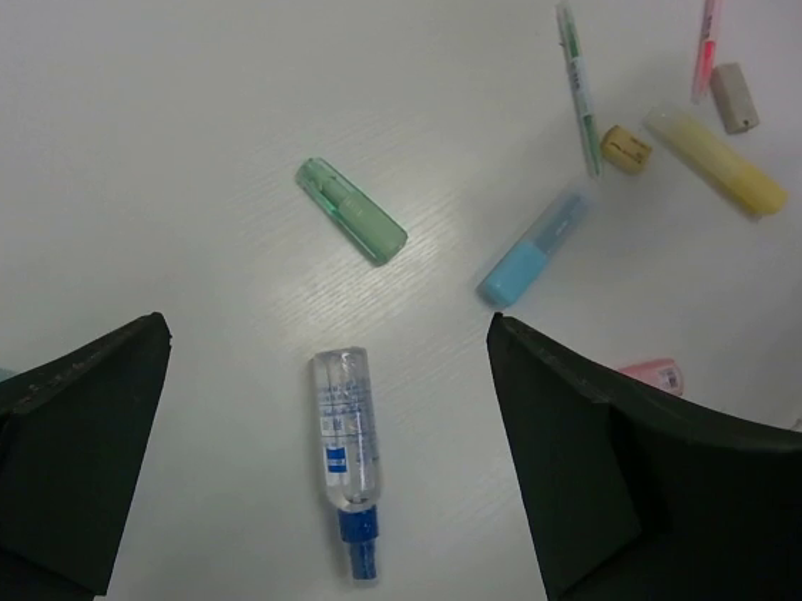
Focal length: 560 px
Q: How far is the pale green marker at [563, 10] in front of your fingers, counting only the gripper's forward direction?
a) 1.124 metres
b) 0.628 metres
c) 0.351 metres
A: c)
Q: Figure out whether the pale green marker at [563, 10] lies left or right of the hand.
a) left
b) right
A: b)
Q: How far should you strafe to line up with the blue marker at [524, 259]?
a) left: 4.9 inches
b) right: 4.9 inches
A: b)
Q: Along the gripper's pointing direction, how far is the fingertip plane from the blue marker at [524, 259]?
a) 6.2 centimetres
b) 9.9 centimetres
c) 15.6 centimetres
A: c)
